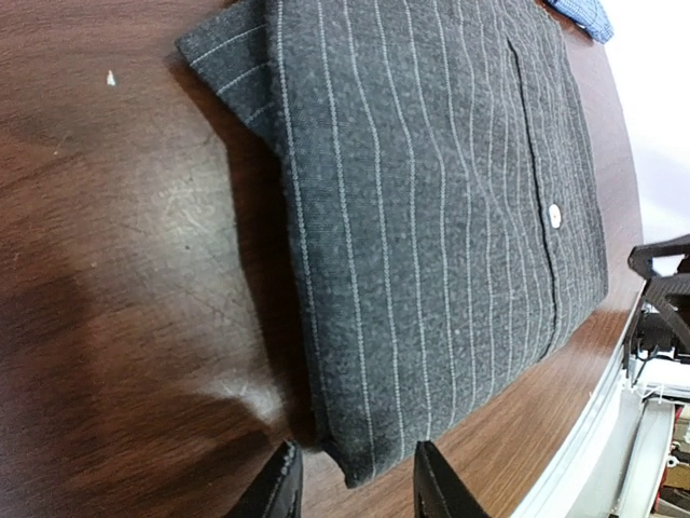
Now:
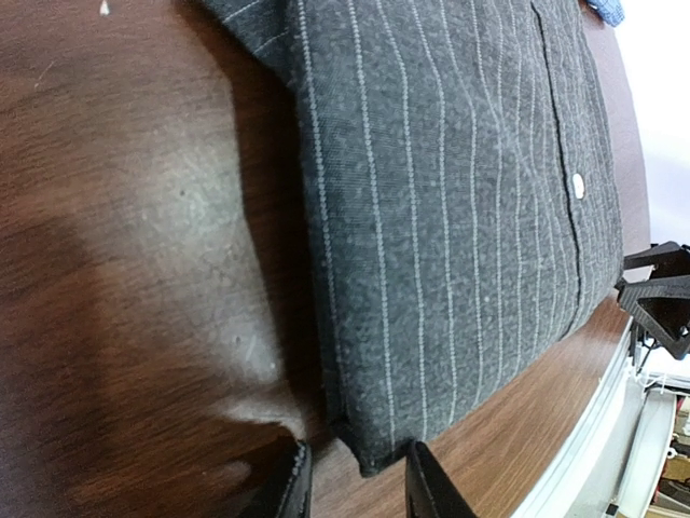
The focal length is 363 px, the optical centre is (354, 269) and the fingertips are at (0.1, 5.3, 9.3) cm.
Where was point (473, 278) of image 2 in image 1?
[444, 314]
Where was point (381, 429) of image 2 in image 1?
[362, 446]
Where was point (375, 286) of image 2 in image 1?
[352, 327]
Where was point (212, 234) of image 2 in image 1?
[214, 282]
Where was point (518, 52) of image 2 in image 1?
[490, 98]
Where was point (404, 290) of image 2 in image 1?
[379, 329]
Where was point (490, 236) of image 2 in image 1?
[460, 275]
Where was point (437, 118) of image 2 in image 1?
[407, 175]
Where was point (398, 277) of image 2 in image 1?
[372, 319]
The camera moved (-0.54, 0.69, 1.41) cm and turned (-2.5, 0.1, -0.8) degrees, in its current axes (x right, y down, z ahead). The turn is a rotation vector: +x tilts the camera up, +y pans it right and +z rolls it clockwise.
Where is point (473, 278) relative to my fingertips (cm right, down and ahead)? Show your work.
Same point in image 1: (444, 314)
Lens distortion: small
Corrected for the turn = (444, 314) rotated by (2.5, -0.1, 0.8) degrees = (442, 299)
Shift in x = 442 - 473 = -31 px
Pixels from centre = 442 - 354 = 88 px
Depth = (focal length * move right - pixels from centre * move ahead) / shift = (363 * (-0.54) - 88 * 1.41) / (-31) = (-196.02 - 124.08) / (-31) = -320.1 / (-31) = 10.3 cm
Right of the camera = (x - centre x) * depth / focal length = (473 - 354) * 10.3 / 363 = 3.4 cm
Down from the camera = (y - centre y) * depth / focal length = (278 - 269) * 10.3 / 363 = 0.3 cm
Offset = (right, down, depth) - fingertips = (3.4, 0.3, 10.3) - (0.1, 5.3, 9.3) = (3.3, -5.0, 1.0) cm
Between the fingers? no
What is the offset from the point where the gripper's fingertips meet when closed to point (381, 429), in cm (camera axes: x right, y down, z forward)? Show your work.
Same point in image 1: (362, 446)
Lens distortion: large, but it mostly cancels out here
Corrected for the turn = (362, 446) rotated by (2.5, -0.1, 0.8) degrees = (359, 427)
Shift in x = 359 - 381 = -22 px
Pixels from centre = 359 - 354 = 5 px
Depth = (focal length * move right - pixels from centre * move ahead) / shift = (363 * (-0.54) - 5 * 1.41) / (-22) = (-196.02 - 7.05) / (-22) = -203.07 / (-22) = 9.2 cm
Right of the camera: about 0.7 cm
Down from the camera: about 4.3 cm
Offset = (right, down, depth) - fingertips = (0.7, 4.3, 9.2) - (0.1, 5.3, 9.3) = (0.6, -1.0, -0.1) cm
Between the fingers? yes
